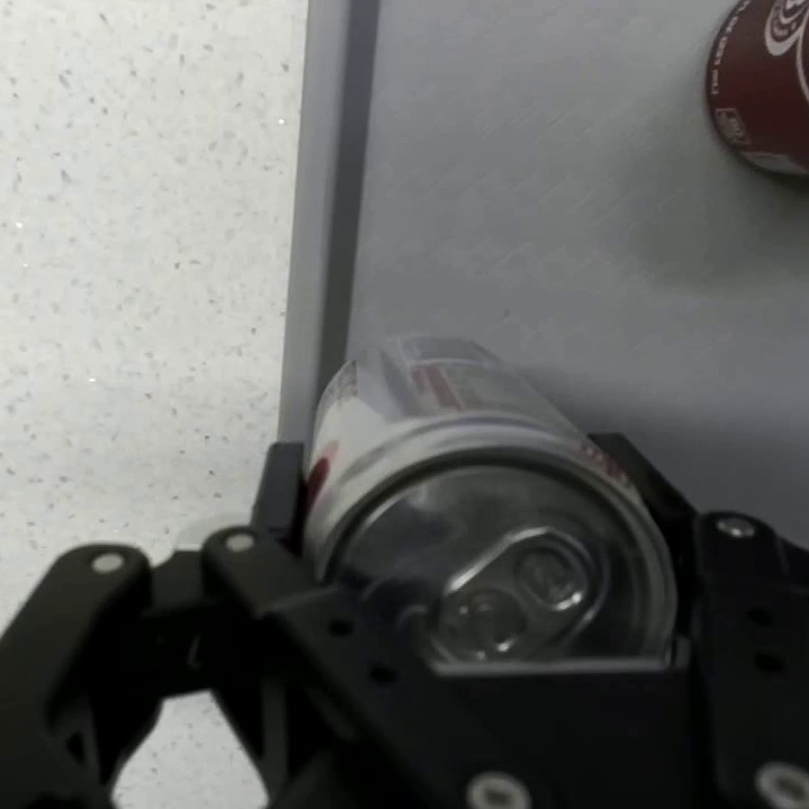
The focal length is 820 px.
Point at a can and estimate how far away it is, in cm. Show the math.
Pixel: (483, 529)
Opposite edges: (308, 499), (641, 499)
Size in the image = 641 − 308 = 333 px
Actual size ≈ 5.1 cm
Depth = focal length × actual size / size in the image = 820 × 5.1 / 333 = 12.6 cm
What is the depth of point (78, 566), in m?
0.116
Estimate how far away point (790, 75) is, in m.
0.198
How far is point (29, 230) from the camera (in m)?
0.263
